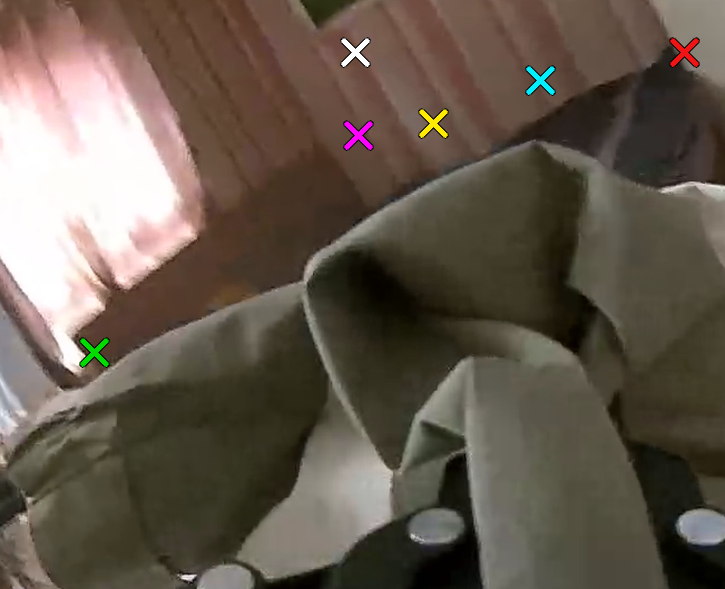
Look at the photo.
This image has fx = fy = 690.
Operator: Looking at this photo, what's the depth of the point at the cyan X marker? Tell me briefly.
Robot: Around 3.24m.
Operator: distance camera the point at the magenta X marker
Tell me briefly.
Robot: Looks like 3.96m.
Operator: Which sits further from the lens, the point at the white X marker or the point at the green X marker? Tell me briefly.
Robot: Probably the point at the white X marker.
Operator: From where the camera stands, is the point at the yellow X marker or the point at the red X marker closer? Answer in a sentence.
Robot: The nearer one is the point at the red X marker.
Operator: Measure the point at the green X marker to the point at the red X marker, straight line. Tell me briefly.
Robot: approx 2.70m
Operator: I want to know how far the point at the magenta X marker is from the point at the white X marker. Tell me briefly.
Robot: Just about 0.49m.
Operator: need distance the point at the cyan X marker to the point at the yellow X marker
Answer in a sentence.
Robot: That's roughly 0.67m.
